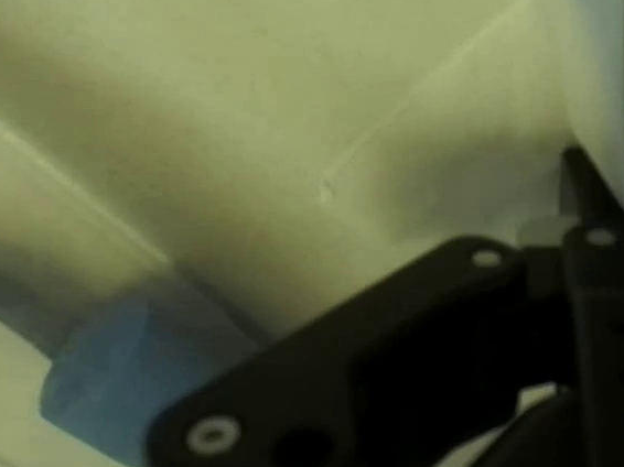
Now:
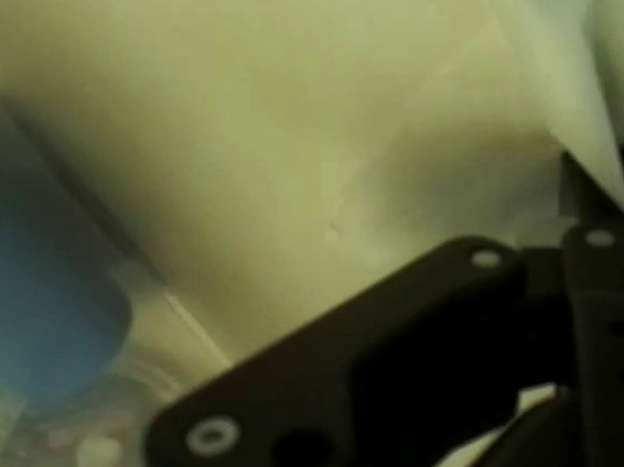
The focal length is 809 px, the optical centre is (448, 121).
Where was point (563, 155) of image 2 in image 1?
moved
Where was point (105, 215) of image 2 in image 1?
hidden
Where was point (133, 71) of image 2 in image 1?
[291, 222]
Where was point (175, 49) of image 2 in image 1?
[324, 196]
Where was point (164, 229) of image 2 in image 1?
hidden
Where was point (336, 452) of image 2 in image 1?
on the gripper
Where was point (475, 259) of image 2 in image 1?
on the gripper
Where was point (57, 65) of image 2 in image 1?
[227, 232]
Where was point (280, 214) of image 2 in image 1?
hidden
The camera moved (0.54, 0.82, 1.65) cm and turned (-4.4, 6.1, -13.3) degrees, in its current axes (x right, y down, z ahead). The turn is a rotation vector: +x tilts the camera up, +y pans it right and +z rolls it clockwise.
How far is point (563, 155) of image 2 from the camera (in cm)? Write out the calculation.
Same point in image 1: it moved, so can't triangulate
Estimated depth: about 15.8 cm
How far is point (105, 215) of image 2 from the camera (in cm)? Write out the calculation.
Same point in image 1: hidden, so can't triangulate
Estimated depth: about 18.2 cm
